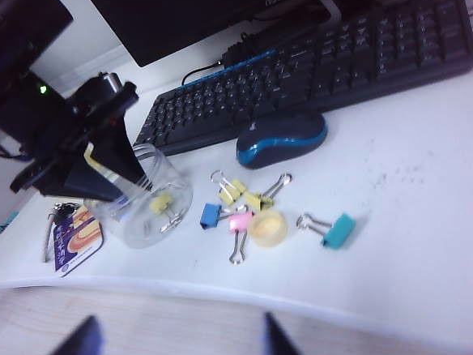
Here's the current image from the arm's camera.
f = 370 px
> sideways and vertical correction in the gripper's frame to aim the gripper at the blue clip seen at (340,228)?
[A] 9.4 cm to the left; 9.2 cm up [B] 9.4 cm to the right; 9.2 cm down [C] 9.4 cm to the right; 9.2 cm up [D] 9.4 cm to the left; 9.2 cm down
B
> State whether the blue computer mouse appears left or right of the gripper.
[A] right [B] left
A
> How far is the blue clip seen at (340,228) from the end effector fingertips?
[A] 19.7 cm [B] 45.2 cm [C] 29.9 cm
A
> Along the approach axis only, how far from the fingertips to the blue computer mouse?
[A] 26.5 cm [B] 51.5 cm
A
